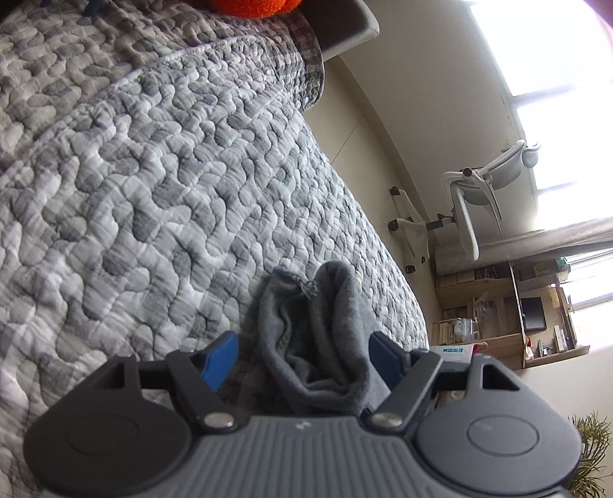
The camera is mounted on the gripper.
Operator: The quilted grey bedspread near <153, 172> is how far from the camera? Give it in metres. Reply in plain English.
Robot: I'd estimate 0.152 metres.
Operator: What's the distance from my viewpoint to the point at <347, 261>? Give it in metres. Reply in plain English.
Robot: It's about 0.321 metres away.
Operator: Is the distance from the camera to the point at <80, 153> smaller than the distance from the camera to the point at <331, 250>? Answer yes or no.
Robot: yes
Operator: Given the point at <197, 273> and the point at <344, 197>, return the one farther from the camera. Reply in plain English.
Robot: Farther: the point at <344, 197>
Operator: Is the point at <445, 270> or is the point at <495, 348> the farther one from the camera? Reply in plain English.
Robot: The point at <445, 270>, I'd say.
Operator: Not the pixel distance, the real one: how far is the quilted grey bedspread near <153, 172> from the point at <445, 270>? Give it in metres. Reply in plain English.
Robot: My estimate is 2.454 metres.
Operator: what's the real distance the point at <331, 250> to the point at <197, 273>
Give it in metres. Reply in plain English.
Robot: I'd say 0.164 metres.
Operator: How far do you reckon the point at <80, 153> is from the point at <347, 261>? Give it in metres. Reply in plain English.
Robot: It comes to 0.277 metres.
